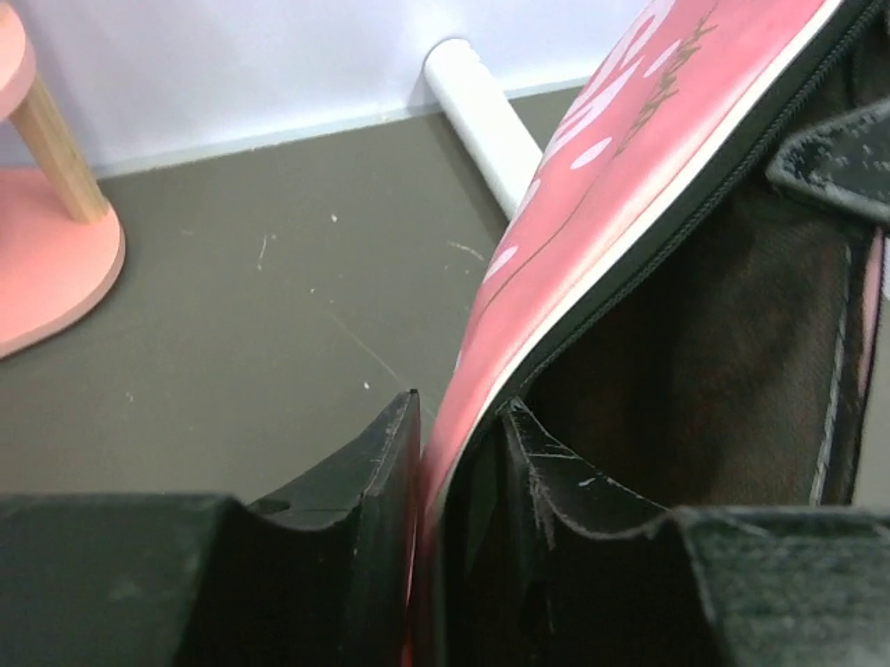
By how much should the gripper move forward to bring its tips level with the bag at x=662, y=186? Answer: approximately 1.4 cm
does the tool need to go right to center on the bag at x=662, y=186 Answer: yep
